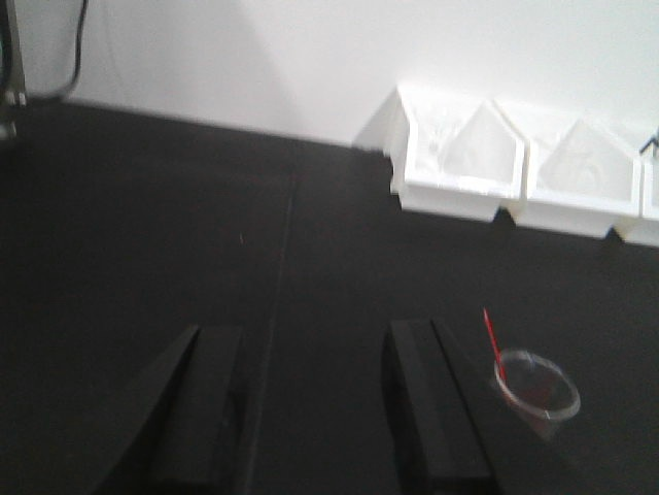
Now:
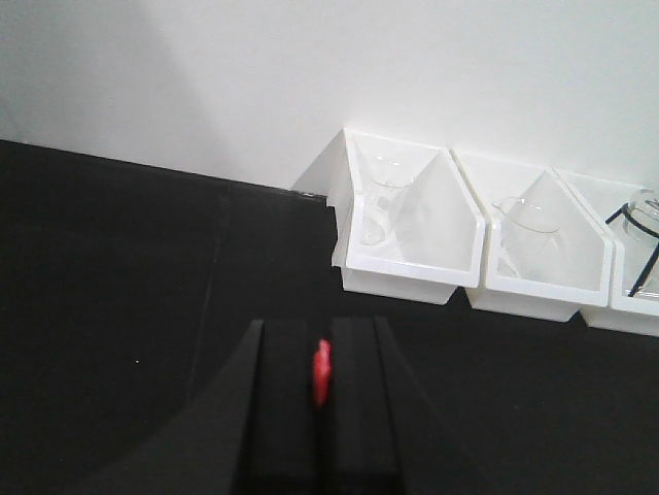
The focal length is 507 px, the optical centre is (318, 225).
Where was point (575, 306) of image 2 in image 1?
[609, 219]
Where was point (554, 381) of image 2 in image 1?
[591, 275]
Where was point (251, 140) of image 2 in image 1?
[318, 99]
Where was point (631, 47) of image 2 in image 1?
[648, 1]
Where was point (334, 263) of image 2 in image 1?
[392, 191]
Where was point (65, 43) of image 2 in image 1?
[171, 21]
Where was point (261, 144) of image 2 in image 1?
[326, 103]
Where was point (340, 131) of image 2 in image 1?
[394, 88]
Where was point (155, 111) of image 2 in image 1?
[240, 76]
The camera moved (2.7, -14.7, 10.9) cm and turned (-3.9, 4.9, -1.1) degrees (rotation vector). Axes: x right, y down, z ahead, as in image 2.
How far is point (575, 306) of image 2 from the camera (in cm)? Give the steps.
In image 1: (609, 219)
Lens distortion: small
Without the rotation = (609, 219) rotated by (3.9, -4.9, 1.1) degrees = (555, 190)
Disparity in y = 190 - 306 = -116 px
Pixels from centre = 190 - 225 = -35 px
Depth = (focal length * move down - pixels from centre * move ahead) / disparity = (507 * (-14.7) - (-35) * 10.9) / (-116) = (-7452.9 - (-381.5)) / (-116) = -7071.4 / (-116) = 61.0 cm
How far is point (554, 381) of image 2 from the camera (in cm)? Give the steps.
In image 1: (591, 275)
Lens distortion: small
Without the rotation = (591, 275) rotated by (3.9, -4.9, 1.1) degrees = (536, 244)
Disparity in y = 244 - 381 = -137 px
Pixels from centre = 244 - 225 = 19 px
Depth = (focal length * move down - pixels from centre * move ahead) / disparity = (507 * (-14.7) - 19 * 10.9) / (-137) = (-7452.9 - 207.1) / (-137) = -7660 / (-137) = 55.9 cm
